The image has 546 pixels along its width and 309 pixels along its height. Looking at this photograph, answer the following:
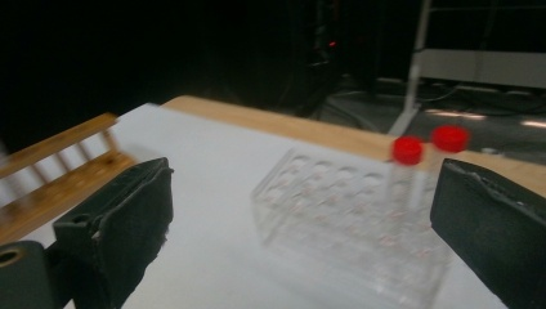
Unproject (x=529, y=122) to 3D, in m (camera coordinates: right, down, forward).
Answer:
(1.340, -0.160, 1.447)

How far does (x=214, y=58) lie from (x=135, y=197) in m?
1.653

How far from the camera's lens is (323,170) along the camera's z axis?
10.50 inches

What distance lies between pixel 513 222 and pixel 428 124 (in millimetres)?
1719

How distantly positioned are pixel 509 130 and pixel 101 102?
1964mm

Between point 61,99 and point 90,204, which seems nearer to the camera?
point 90,204

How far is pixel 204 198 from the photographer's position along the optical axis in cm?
35.7

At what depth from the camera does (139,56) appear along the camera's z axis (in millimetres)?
1308

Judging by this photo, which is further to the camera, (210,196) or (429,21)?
(429,21)

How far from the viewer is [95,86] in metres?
1.167

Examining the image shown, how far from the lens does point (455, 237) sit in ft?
0.256

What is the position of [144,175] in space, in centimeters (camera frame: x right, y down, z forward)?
(-3.4, 0.6, 7.4)

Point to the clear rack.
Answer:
[334,213]

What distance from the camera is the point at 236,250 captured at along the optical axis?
0.288m

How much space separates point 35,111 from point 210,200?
1030mm

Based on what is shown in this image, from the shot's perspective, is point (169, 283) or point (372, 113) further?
point (372, 113)

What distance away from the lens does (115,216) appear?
0.060 metres

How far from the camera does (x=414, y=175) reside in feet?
0.635
